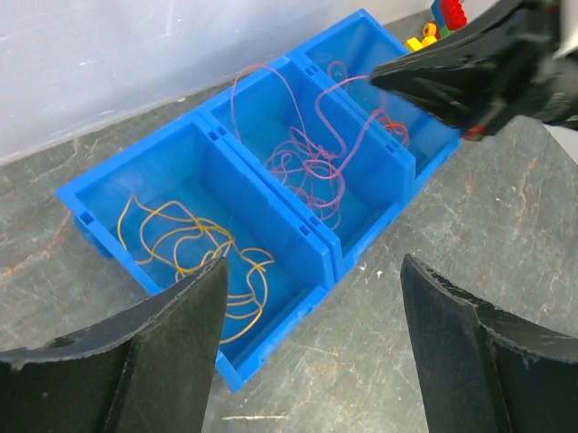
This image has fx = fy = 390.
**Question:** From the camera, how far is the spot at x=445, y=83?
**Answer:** The camera is 11.1 in from the spot at x=445, y=83.

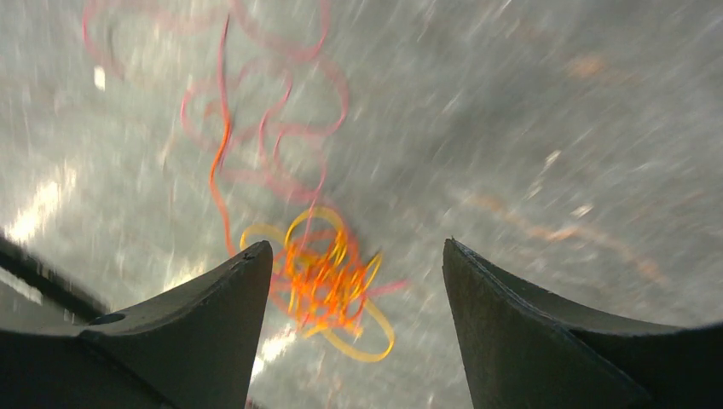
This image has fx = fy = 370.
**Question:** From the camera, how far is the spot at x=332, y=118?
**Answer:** The camera is 9.1 in from the spot at x=332, y=118.

